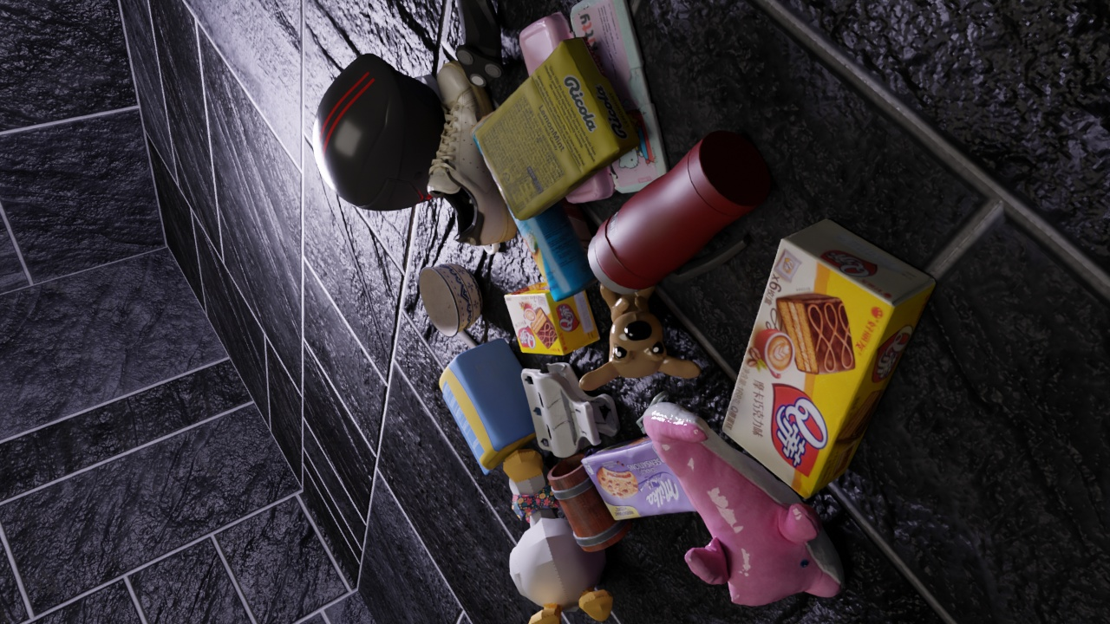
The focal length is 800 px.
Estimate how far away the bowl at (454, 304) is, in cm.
123.3
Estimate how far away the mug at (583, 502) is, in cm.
109.6
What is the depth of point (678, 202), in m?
0.727
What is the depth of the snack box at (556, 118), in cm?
83.1
